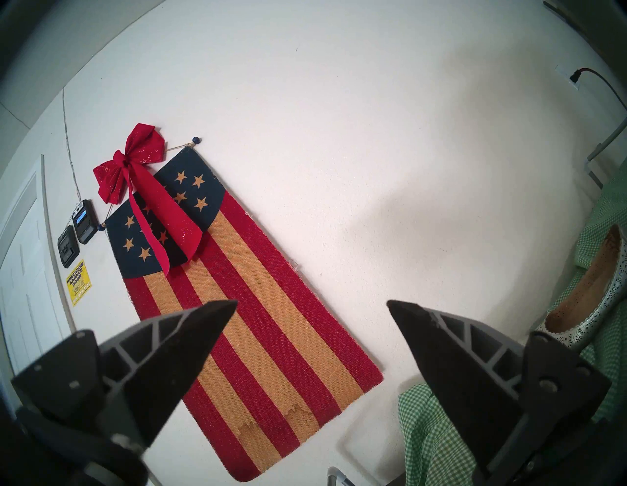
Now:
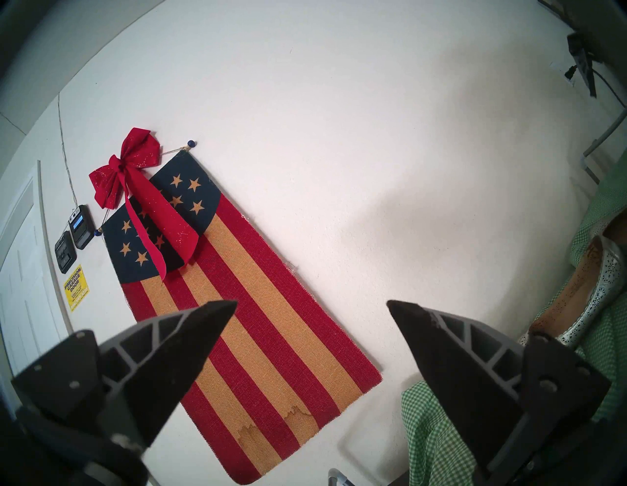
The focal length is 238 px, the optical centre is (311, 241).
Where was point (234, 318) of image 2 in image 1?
[236, 315]
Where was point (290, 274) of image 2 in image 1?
[293, 272]
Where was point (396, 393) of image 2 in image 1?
[396, 394]
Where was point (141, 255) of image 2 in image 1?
[144, 250]
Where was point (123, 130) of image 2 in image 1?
[128, 126]
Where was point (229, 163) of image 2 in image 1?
[234, 160]
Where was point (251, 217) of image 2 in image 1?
[255, 215]
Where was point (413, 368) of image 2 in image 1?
[414, 368]
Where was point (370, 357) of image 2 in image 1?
[372, 356]
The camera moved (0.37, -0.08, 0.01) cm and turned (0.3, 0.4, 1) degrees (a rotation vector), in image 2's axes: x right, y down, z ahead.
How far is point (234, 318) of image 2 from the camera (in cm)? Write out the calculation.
Match in image 1: (236, 315)
Lens distortion: small
Without the rotation = (236, 315) rotated by (-0.3, -0.4, -1) degrees = (235, 318)
Shift in x = 235 - 234 = 1 px, too small to triangulate
Estimated depth ≈ 46.6 cm
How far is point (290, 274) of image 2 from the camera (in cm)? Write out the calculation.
Match in image 1: (293, 272)
Lens distortion: small
Without the rotation = (293, 272) rotated by (-0.3, -0.4, -1) degrees = (292, 274)
Shift in x = 292 - 290 = 2 px, too small to triangulate
Estimated depth ≈ 47.4 cm
